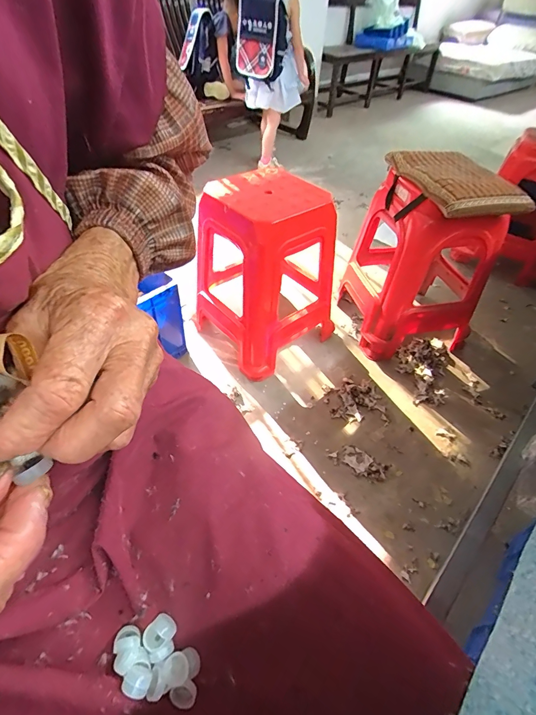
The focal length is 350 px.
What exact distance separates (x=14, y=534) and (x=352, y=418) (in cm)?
100.6

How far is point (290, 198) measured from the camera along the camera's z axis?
3.123 feet

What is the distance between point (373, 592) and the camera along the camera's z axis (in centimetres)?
23.3

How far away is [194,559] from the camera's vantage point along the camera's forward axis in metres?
0.24

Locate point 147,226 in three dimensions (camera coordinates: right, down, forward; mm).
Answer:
(-89, -97, 262)

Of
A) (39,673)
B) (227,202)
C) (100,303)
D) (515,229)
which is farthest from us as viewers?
(515,229)

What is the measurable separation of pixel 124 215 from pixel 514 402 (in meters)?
1.31

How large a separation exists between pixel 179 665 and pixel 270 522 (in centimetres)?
10.6

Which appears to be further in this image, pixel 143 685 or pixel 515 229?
pixel 515 229

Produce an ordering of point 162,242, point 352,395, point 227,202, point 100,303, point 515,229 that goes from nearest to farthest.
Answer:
point 100,303 < point 162,242 < point 227,202 < point 352,395 < point 515,229

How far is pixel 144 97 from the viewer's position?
0.777 feet

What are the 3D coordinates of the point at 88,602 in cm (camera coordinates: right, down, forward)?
(-11.3, 15.4, 22.3)

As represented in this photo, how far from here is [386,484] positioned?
93.8 centimetres

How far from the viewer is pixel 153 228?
0.870 ft

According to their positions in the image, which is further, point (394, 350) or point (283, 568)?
point (394, 350)

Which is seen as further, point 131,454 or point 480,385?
point 480,385

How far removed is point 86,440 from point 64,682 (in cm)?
17.1

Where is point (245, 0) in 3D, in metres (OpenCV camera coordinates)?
(-0.120, -1.872, 1.852)

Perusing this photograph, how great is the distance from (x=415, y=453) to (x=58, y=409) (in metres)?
1.03

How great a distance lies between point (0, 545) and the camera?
0.12 meters

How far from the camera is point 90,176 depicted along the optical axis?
236mm

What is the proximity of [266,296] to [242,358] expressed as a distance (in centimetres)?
23.3

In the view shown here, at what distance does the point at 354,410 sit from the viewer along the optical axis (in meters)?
1.08
